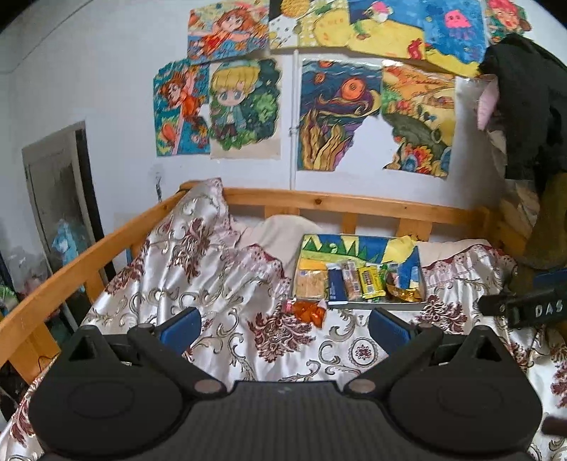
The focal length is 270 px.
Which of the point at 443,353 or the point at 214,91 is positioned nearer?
the point at 443,353

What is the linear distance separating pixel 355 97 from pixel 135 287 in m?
0.782

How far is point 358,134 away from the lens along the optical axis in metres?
0.746

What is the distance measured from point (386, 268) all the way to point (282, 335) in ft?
1.106

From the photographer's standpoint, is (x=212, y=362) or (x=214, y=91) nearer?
(x=212, y=362)

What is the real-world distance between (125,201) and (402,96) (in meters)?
1.181

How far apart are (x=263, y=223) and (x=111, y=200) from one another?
0.816m

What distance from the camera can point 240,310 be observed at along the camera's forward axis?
552mm

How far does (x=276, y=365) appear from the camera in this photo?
1.541ft

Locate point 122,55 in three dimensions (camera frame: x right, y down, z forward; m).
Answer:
(-0.687, -0.799, 0.715)

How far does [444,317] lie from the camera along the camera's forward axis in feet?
1.732

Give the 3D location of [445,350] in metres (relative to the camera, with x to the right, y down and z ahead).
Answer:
(0.060, 0.039, 0.080)

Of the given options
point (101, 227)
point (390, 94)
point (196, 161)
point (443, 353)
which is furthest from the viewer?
point (101, 227)

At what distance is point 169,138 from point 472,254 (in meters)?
1.089

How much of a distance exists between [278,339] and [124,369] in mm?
502

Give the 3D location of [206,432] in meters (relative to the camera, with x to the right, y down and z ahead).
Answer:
(-0.016, 0.038, 0.043)

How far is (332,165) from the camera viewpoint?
80.8 centimetres

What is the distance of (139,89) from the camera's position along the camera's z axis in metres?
0.782

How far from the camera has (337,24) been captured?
1.888 ft

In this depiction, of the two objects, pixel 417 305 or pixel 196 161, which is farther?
pixel 196 161

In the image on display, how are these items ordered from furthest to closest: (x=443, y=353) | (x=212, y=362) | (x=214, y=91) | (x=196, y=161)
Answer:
(x=196, y=161)
(x=214, y=91)
(x=212, y=362)
(x=443, y=353)

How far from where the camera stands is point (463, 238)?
76.4 centimetres

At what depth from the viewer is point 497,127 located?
47.5 centimetres
